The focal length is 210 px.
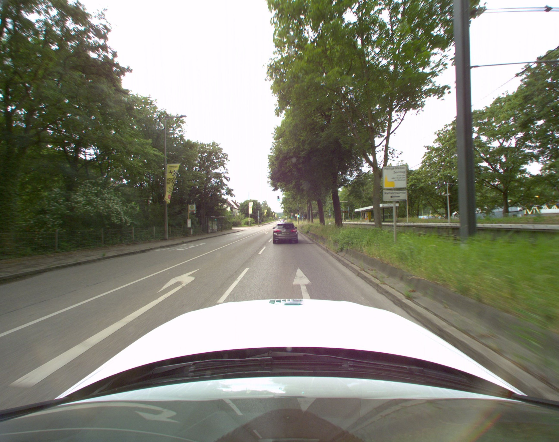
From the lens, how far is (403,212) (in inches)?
1584

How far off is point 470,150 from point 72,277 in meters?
12.4

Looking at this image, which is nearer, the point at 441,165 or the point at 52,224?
the point at 52,224

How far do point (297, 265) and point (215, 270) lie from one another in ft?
8.83

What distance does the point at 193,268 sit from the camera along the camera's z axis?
695cm

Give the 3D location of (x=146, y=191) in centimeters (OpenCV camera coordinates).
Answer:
(-1794, -360, 2741)

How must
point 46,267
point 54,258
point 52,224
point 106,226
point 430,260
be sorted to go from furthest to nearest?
point 106,226
point 52,224
point 54,258
point 46,267
point 430,260

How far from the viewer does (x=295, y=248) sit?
38.0 ft

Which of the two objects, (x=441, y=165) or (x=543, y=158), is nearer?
(x=543, y=158)

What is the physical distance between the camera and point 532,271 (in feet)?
8.09

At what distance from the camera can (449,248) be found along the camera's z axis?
420 cm

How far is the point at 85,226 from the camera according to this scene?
493 inches

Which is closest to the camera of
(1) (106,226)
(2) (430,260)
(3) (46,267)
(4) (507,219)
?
(2) (430,260)

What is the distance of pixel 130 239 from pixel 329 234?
46.2 feet

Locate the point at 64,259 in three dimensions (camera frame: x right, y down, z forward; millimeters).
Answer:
(-9394, 1702, 8963)

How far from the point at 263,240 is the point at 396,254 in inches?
515

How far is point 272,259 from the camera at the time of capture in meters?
8.41

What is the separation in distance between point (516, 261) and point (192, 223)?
28.7 metres

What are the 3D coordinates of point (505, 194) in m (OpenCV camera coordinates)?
(21.74, -2.47, 20.45)

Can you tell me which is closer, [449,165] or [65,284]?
[65,284]

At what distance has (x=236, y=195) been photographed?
31939 millimetres

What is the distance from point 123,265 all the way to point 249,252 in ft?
16.5

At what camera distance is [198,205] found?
31020 millimetres
